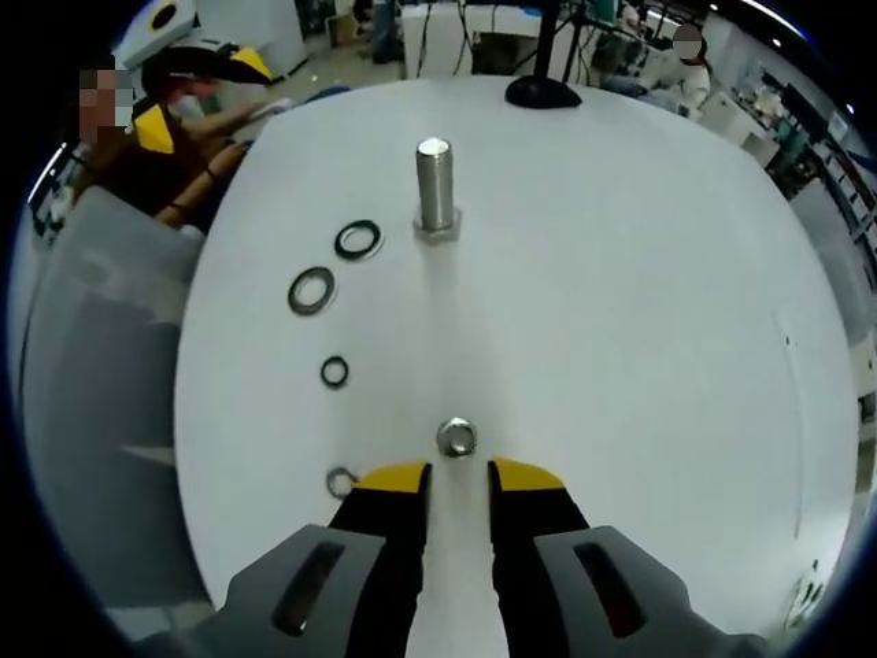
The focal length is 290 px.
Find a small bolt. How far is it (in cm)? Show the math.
Location: (458, 437)
Edges: (437, 437), (476, 437)
Size in pixels = 476 - 437 = 39 px
Physical size ≈ 1.9 cm
Distance = focal length · physical size / size in pixels = 290 · 1.9 / 39 = 14.1 cm
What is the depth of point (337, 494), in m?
0.13
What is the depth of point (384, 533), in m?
0.06
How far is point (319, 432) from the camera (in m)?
0.14
